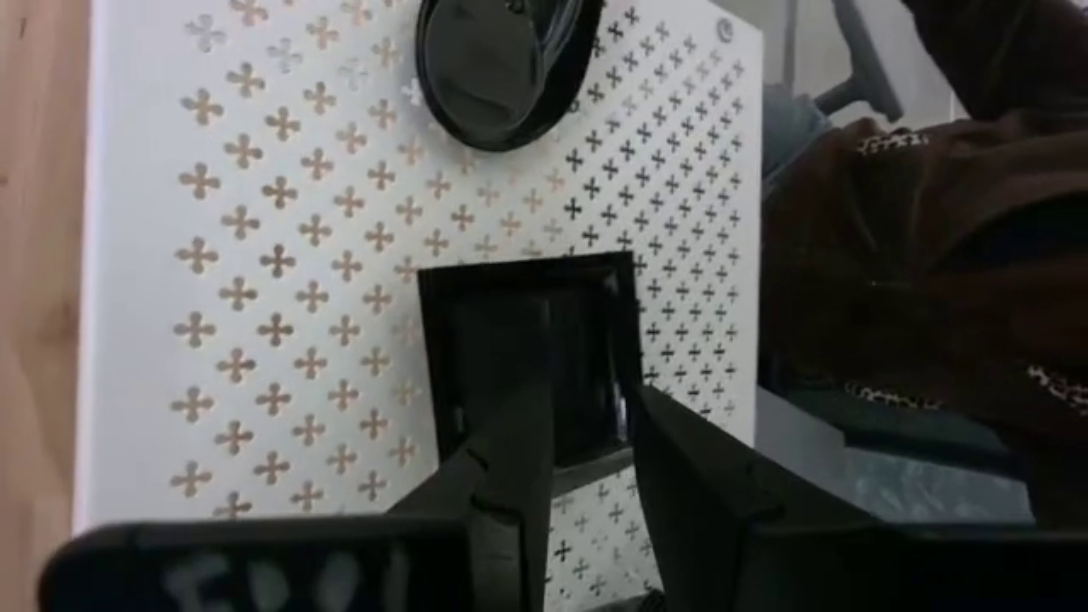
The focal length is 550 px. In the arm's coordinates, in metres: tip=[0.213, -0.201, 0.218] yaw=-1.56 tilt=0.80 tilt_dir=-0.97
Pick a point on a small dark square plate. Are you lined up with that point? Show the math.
Small dark square plate: at (531, 322)
Where the gripper would land, going straight down: (474, 392)
Offset right in the image ≈ 0.017 m
Offset up in the image ≈ 0.018 m
Image right, in the arm's axes = (cos(yaw), sin(yaw)) = (cos(-1.56), sin(-1.56)) = (0.011, -1.000)
Image up, in the arm's axes = (-sin(yaw), cos(yaw)) = (1.000, 0.011)
Move = offset right × image right + offset up × image up = 0.017 × (0.011, -1.000) + 0.018 × (1.000, 0.011) = (0.018, -0.017) m
Target = tip + move = (0.213, -0.201) + (0.018, -0.017) = (0.231, -0.218) m
Distance to move = √(0.018² + (-0.017)²) = 0.025 m
Lined up (within 0.02 m)? 0.025 ≥ 0.02, so no
